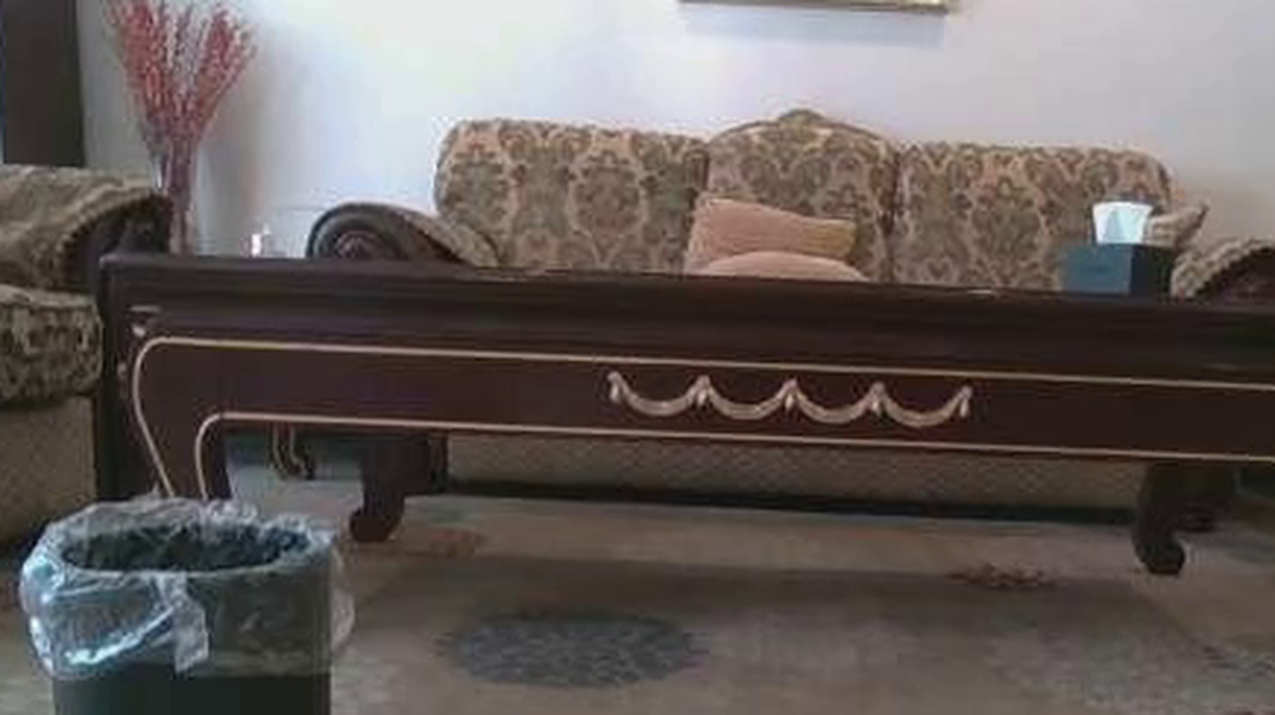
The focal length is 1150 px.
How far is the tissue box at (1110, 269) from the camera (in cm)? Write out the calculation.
Actual span ≈ 16.4 cm
Opposite edges: (1062, 269), (1170, 269)
Span in the image = 1170 − 1062 = 108 px
Depth = focal length × actual span ÷ span in the image = 1150 × 16.4 ÷ 108 = 174.6 cm
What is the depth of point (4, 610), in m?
1.599
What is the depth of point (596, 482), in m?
2.677
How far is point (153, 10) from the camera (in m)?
3.184
